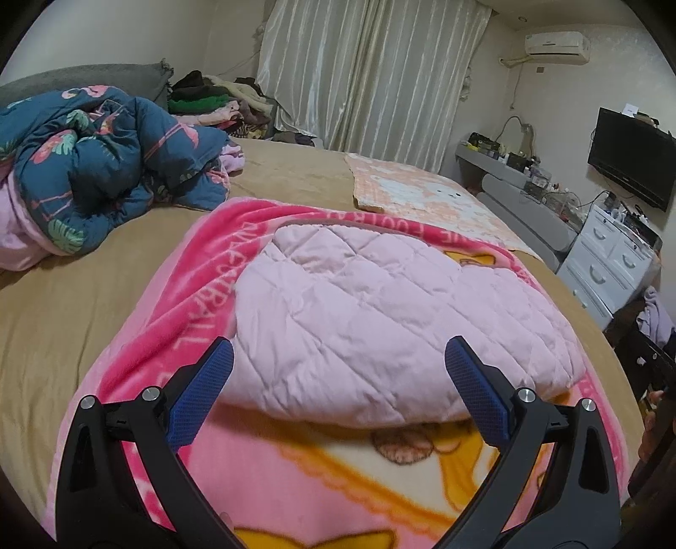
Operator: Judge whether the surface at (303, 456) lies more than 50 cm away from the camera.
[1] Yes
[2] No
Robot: [2] No
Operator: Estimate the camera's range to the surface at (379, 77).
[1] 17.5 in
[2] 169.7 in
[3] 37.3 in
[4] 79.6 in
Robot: [4] 79.6 in
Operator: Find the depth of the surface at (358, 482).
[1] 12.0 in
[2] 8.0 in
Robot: [2] 8.0 in
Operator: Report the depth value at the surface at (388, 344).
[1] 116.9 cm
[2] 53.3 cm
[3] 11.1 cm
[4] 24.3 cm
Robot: [4] 24.3 cm
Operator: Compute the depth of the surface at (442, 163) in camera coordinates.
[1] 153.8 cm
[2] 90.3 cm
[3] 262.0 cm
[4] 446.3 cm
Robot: [3] 262.0 cm
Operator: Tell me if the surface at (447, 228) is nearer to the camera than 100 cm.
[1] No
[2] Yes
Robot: [2] Yes
